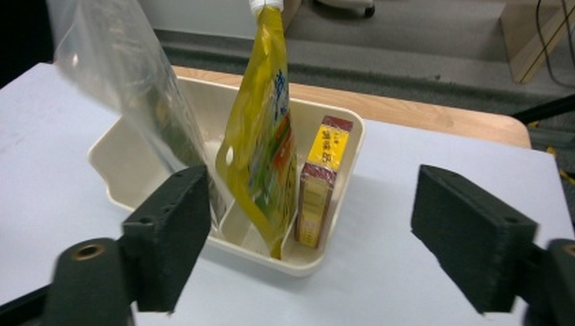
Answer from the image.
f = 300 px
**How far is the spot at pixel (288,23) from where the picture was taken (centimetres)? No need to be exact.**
~165 cm.

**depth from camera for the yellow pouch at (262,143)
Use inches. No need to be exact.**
~7 in.

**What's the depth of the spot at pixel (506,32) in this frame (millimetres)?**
~1427 mm.

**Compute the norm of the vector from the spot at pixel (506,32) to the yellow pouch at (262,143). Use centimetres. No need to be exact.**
~177 cm.

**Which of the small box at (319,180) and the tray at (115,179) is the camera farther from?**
The tray.

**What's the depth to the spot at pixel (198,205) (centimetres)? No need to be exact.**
~9 cm.

